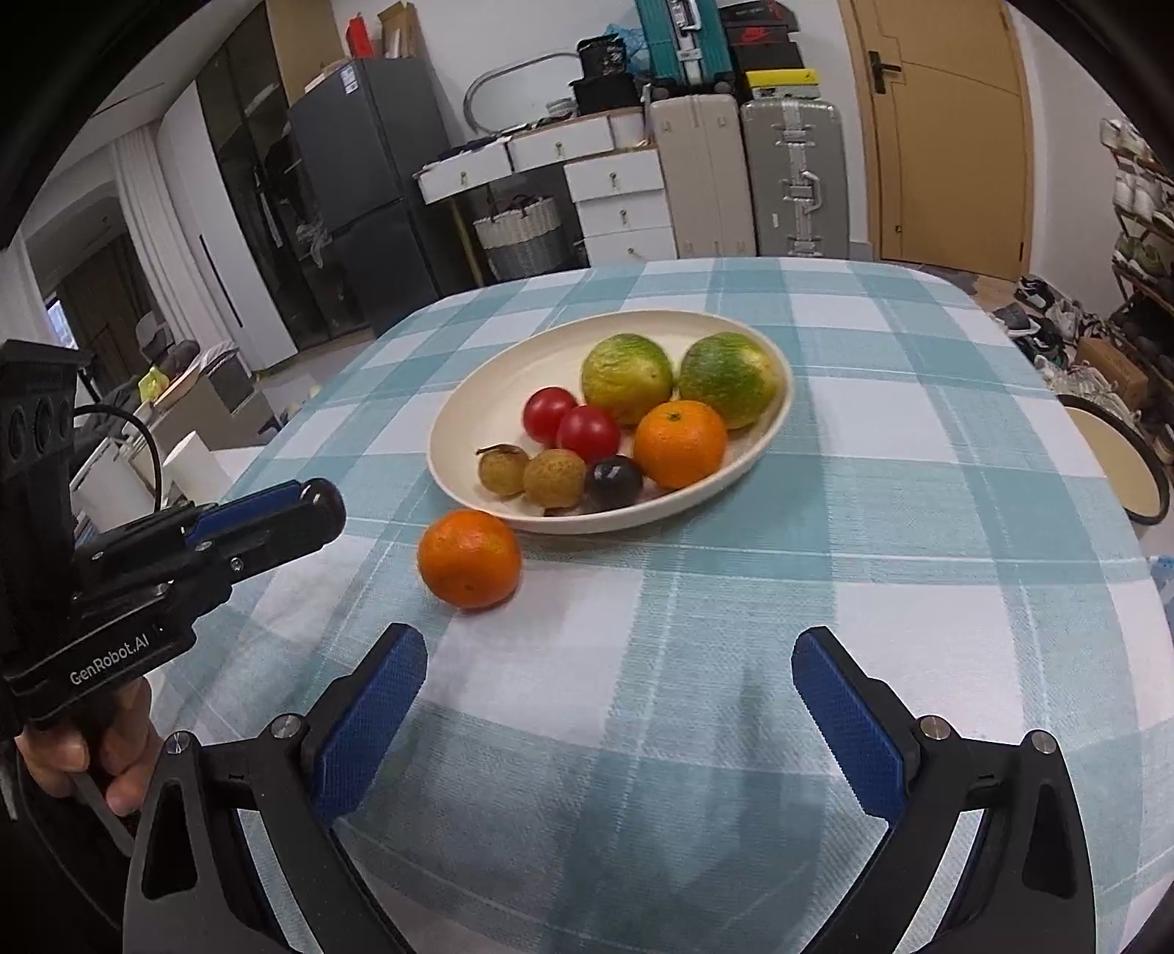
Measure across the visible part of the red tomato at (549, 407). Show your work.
True span ≈ 3.1 cm
Edges: (532, 438), (560, 388)
Span in the image = √((560 − 532)² + (438 − 388)²) = 57 px
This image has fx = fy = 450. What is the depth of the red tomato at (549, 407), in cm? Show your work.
Distance = focal length × true span ÷ span in the image = 450 × 3.1 ÷ 57 = 24.5 cm
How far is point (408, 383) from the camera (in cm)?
38.5
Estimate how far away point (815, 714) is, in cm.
9.4
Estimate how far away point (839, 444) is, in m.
0.21
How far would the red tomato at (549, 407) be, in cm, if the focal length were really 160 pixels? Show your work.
Distance = focal length × true span ÷ span in the image = 160 × 3.1 ÷ 57 = 8.7 cm
